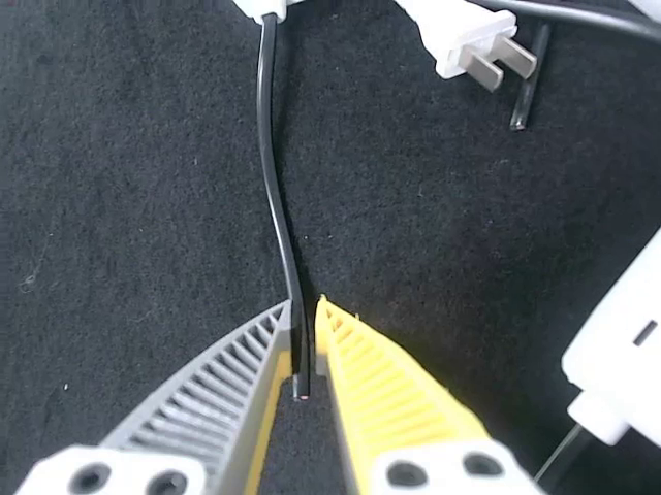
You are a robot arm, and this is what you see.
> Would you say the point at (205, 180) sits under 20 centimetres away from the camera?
yes
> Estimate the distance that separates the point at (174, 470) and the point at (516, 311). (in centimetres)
7.5 centimetres
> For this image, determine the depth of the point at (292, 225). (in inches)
5.0 inches
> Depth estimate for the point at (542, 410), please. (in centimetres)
9.9 centimetres
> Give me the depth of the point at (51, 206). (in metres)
0.163 metres
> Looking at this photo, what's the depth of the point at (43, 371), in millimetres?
153 millimetres
